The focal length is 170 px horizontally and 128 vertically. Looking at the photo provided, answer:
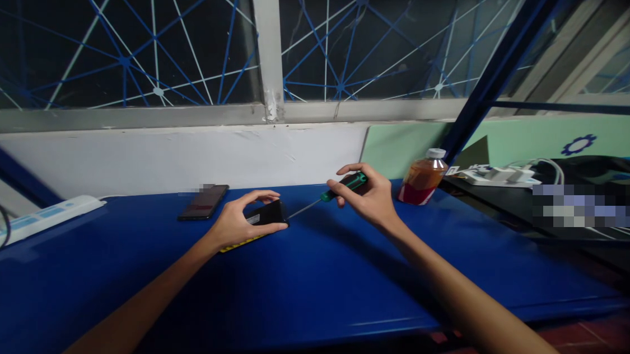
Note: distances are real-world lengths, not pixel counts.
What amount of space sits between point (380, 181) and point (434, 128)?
15.73 inches

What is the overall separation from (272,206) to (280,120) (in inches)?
12.46

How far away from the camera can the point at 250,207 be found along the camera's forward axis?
0.342 m

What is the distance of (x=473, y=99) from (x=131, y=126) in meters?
0.859

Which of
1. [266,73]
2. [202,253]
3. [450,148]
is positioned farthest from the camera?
[450,148]

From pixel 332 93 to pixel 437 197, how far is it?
0.586m

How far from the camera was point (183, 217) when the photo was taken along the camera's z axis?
1.176 ft

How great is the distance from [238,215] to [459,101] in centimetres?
78.0

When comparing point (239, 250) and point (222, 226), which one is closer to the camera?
point (222, 226)

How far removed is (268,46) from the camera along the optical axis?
348mm

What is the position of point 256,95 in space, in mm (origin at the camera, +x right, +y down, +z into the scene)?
(-156, -284, 420)

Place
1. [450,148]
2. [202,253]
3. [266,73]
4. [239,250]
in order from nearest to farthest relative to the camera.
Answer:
1. [202,253]
2. [239,250]
3. [266,73]
4. [450,148]

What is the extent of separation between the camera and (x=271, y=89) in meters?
0.406

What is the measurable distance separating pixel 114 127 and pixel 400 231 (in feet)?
2.325

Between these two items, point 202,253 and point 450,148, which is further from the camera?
point 450,148

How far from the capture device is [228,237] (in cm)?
22.8

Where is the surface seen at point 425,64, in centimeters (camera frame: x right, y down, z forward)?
(29.5, -40.7, 50.0)

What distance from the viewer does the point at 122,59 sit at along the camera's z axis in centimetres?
29.7

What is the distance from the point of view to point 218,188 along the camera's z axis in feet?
1.584

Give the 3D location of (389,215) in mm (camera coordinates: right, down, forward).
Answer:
(97, 68, 256)

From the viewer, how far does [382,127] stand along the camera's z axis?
477mm

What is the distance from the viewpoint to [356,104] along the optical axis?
51.9cm
